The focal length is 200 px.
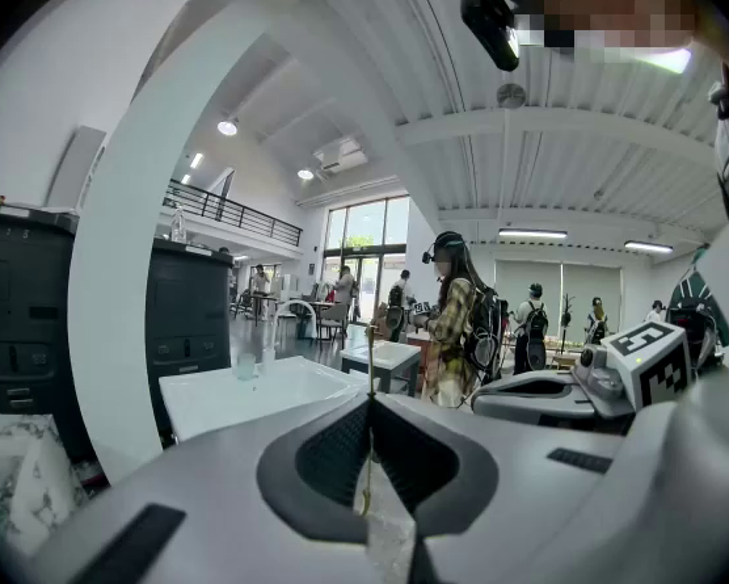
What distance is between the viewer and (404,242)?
218.24 inches

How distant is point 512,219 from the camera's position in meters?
2.537

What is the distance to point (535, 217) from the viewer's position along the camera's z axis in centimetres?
232.7

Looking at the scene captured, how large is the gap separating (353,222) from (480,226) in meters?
4.113

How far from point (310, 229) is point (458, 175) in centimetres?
583.7

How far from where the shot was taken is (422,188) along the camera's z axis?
242.8 cm

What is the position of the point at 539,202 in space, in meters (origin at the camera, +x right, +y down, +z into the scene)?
(2.528, -1.314, 2.164)

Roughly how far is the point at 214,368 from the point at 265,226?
618.6cm

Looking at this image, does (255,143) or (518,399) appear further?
(255,143)

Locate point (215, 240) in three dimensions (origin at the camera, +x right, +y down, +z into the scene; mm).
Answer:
(-4292, -1498, 4860)

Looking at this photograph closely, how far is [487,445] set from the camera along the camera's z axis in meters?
0.049

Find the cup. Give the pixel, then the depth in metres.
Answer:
[247,366], 0.714 metres

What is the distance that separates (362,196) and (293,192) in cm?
265.4

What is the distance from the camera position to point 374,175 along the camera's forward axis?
5374 mm

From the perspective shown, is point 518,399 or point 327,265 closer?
point 518,399

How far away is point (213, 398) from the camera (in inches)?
22.07

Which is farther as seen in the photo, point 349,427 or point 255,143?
point 255,143

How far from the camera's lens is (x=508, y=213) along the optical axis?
255.4cm
